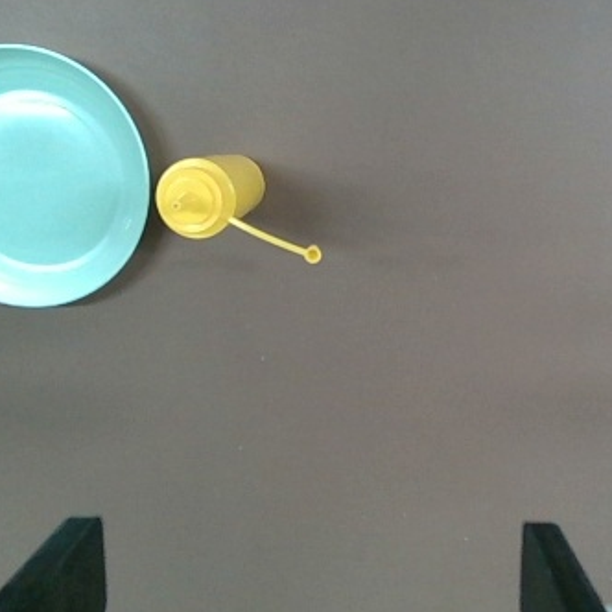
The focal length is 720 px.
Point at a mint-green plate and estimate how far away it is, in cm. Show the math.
Pixel: (19, 163)
Endpoints: (20, 47), (20, 305)
Size in the image = 305 - 47 = 258 px
Physical size ≈ 19.6 cm
Depth = focal length × physical size / size in the image = 720 × 19.6 / 258 = 54.7 cm
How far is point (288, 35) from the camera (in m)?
0.535
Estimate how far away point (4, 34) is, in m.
0.541
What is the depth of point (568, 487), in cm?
60.6
